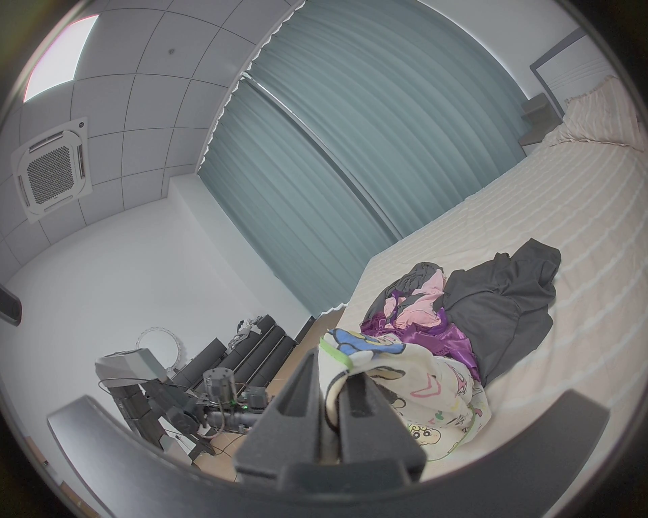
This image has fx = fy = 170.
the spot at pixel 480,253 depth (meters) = 0.5
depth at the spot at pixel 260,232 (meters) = 2.1
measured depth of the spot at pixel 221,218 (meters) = 2.2
